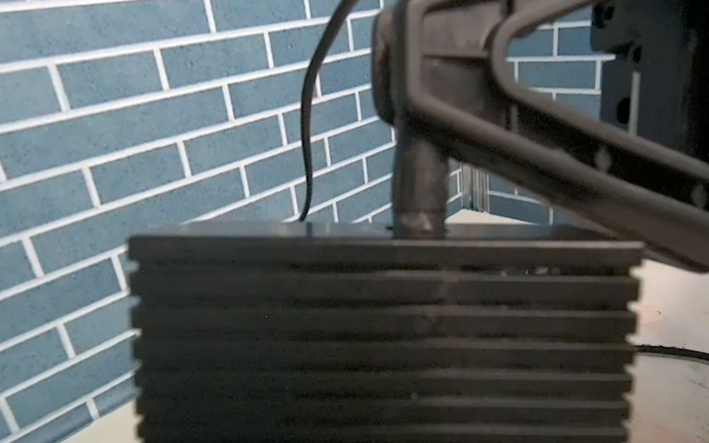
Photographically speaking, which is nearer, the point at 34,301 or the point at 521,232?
the point at 521,232

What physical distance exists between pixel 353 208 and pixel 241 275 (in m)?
0.655

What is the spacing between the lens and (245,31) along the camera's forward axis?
1.847 feet

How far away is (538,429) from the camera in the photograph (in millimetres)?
64

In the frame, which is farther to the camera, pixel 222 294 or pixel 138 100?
pixel 138 100

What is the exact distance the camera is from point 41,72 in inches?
17.50

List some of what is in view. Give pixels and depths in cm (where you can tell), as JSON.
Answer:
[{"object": "switch", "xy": [382, 388]}, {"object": "black plug", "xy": [421, 185], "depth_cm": 7.0}]

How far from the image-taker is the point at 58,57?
0.450m

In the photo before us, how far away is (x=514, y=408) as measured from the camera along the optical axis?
0.210 ft

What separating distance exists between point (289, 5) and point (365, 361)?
58.6 cm

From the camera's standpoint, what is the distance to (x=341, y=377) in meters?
0.065

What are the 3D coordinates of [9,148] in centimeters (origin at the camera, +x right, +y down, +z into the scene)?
(-28.2, -5.5, 43.8)

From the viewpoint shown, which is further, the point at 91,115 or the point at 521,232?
the point at 91,115

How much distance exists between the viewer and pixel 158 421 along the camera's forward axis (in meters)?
0.067

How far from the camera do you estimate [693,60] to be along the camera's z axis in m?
0.090

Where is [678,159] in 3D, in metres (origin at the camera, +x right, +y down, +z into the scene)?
(0.045, -0.008, 0.070)

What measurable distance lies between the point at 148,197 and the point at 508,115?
0.506 meters

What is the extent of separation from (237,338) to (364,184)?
2.176ft
